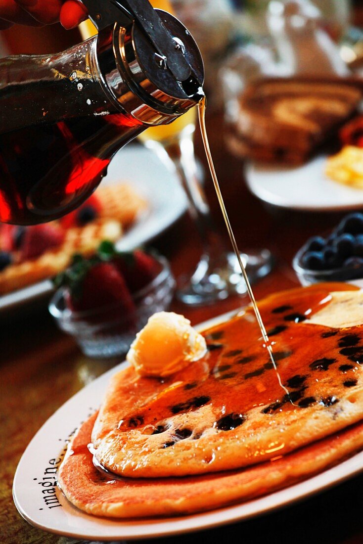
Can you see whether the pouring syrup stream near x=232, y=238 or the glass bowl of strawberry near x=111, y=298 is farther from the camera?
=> the glass bowl of strawberry
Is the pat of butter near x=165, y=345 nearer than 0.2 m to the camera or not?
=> no
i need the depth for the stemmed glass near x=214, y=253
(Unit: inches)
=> 30.4 in
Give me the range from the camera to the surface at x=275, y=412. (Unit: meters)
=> 0.479 m
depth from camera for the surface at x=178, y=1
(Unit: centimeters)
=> 115.1 cm
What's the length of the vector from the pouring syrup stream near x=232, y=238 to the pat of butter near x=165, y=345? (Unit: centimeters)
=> 7.5 cm
